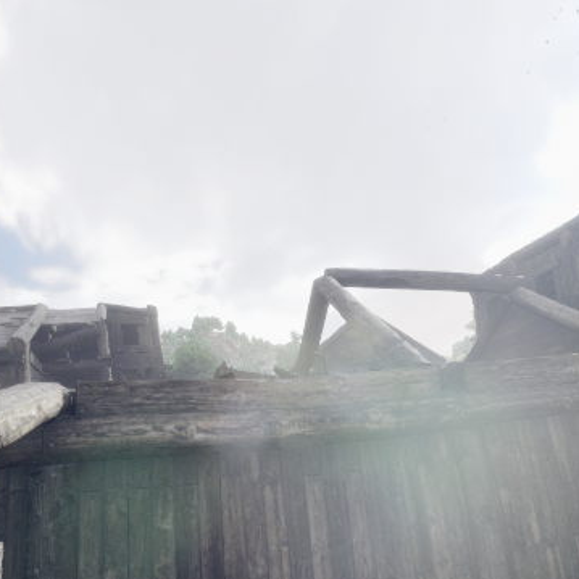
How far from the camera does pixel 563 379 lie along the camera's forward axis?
266 inches

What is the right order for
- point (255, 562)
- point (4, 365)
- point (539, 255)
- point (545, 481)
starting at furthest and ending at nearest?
point (4, 365)
point (539, 255)
point (545, 481)
point (255, 562)

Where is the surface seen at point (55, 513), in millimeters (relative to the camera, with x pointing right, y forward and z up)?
(-2293, 4891, -2227)

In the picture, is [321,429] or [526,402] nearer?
[321,429]

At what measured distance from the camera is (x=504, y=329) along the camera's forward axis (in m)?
12.7

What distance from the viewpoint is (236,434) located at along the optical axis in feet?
18.3

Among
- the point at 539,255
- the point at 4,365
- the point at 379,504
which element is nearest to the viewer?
the point at 379,504

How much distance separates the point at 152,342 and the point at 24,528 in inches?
777

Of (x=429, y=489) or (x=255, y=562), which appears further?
(x=429, y=489)

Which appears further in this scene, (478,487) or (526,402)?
(526,402)

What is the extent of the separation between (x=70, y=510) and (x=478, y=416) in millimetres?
4814

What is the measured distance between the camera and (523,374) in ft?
21.9

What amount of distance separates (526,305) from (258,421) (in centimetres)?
847

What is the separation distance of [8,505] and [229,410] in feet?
7.77

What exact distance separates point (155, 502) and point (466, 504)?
3.63 m

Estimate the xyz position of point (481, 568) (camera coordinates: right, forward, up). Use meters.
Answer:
(2.26, 5.51, -3.29)

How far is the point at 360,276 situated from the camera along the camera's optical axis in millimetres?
11955

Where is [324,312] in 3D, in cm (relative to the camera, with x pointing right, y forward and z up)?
(87, 1229, -63)

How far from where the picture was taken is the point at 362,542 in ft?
18.0

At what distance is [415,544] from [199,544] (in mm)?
2477

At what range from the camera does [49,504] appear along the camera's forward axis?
194 inches

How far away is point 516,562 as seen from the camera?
18.6ft

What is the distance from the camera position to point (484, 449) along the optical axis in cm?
621
